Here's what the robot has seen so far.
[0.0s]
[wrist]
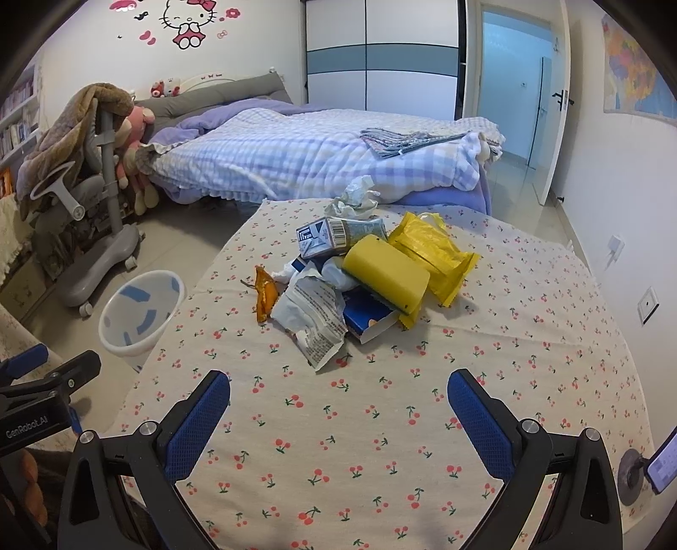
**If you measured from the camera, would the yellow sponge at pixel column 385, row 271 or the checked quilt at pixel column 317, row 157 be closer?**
the yellow sponge

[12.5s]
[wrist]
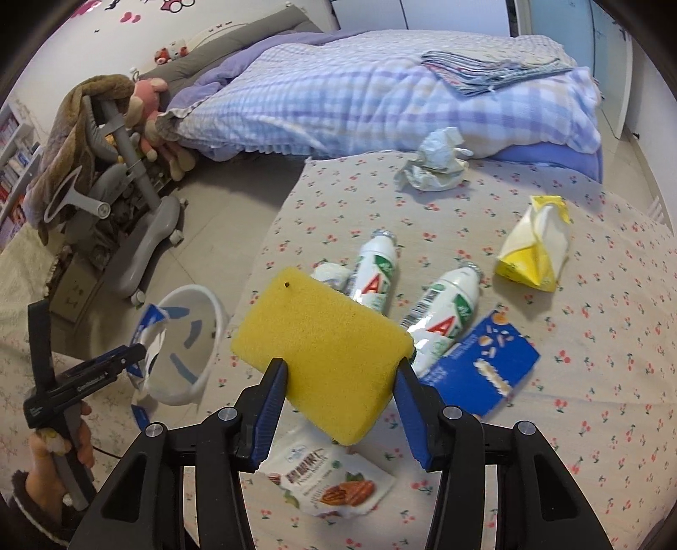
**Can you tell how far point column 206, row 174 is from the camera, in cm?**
124.9 cm

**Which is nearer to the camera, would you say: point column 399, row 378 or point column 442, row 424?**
point column 442, row 424

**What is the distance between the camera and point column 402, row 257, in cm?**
26.5 cm

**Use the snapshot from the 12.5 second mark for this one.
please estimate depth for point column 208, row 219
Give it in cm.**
98.9 cm

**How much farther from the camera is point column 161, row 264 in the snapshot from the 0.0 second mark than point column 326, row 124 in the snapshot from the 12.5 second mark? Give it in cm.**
47.4 cm

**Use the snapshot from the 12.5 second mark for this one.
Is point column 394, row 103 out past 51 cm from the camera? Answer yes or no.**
no

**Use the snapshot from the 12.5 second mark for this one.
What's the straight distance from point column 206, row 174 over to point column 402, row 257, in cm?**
146.1 cm

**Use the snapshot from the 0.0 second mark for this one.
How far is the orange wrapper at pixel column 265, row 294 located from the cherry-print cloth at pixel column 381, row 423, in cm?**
20.0 cm

